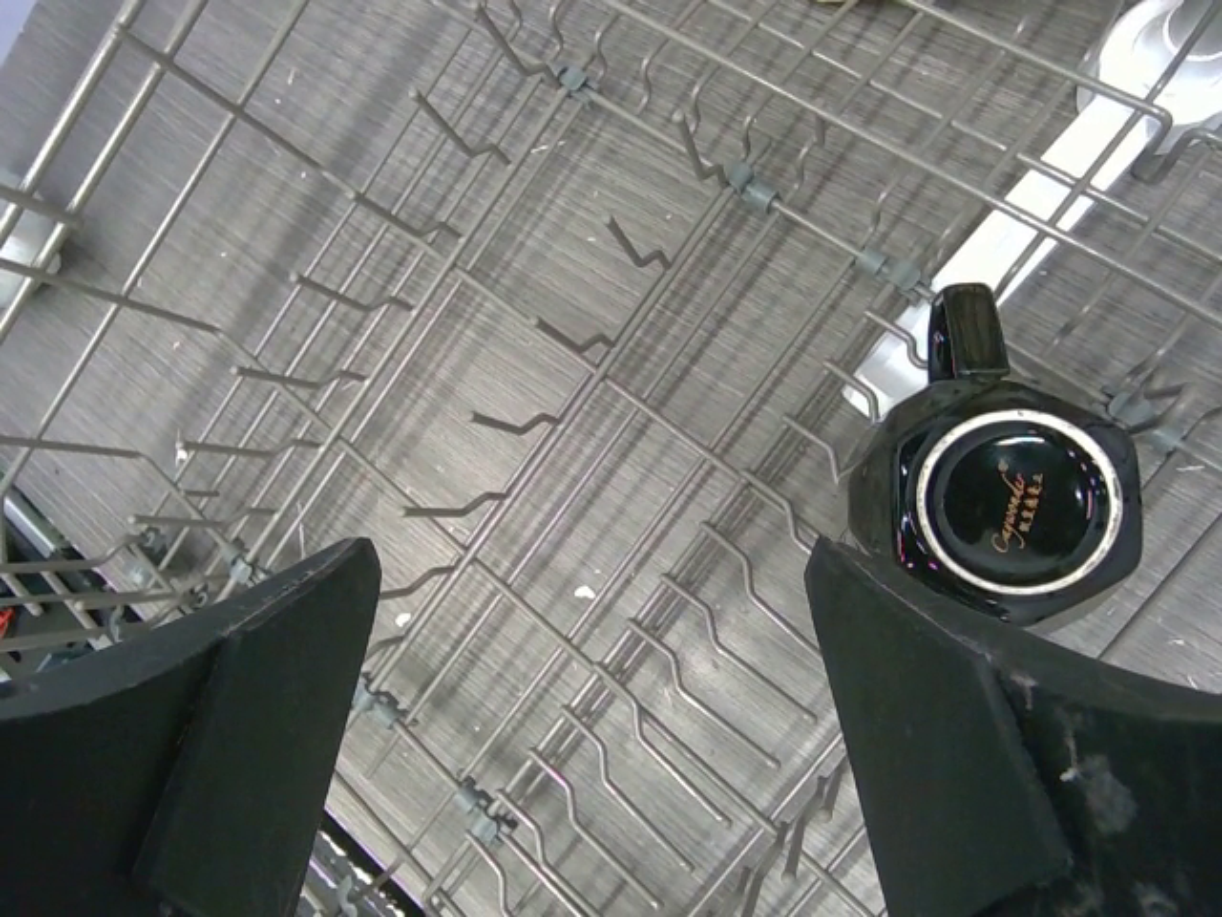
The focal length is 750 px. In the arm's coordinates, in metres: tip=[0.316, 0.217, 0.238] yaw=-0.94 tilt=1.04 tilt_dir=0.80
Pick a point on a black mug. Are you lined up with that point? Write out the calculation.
Black mug: pixel (997, 501)
Spot straight below the gripper: (727, 566)
Gap right in the image: about 0.087 m
Gap up in the image: about 0.014 m
Image right, in the arm's axes = (cos(yaw), sin(yaw)) = (cos(-0.94), sin(-0.94)) = (0.590, -0.808)
Image up, in the arm's axes = (-sin(yaw), cos(yaw)) = (0.808, 0.590)
Move = gap right * image right + gap up * image up = 0.087 * (0.590, -0.808) + 0.014 * (0.808, 0.590) = (0.063, -0.062) m
Goal = tip + move = (0.316, 0.217) + (0.063, -0.062) = (0.379, 0.155) m
Distance to move = sqrt(0.063^2 + (-0.062)^2) = 0.088 m
Lined up (within 0.02 m)? 0.088 >= 0.02, so no
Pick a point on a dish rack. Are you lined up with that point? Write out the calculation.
Dish rack: pixel (631, 237)
Spot straight below the gripper: (727, 566)
Gap right in the image: about -0.045 m
Gap up in the image: about 0.169 m
Image right, in the arm's axes = (cos(yaw), sin(yaw)) = (cos(-0.94), sin(-0.94)) = (0.590, -0.808)
Image up, in the arm's axes = (-sin(yaw), cos(yaw)) = (0.808, 0.590)
Move = gap right * image right + gap up * image up = -0.045 * (0.590, -0.808) + 0.169 * (0.808, 0.590) = (0.110, 0.136) m
Goal = tip + move = (0.316, 0.217) + (0.110, 0.136) = (0.426, 0.353) m
Distance to move = sqrt(0.110^2 + 0.136^2) = 0.175 m
Lined up (within 0.02 m)? 0.175 >= 0.02, so no
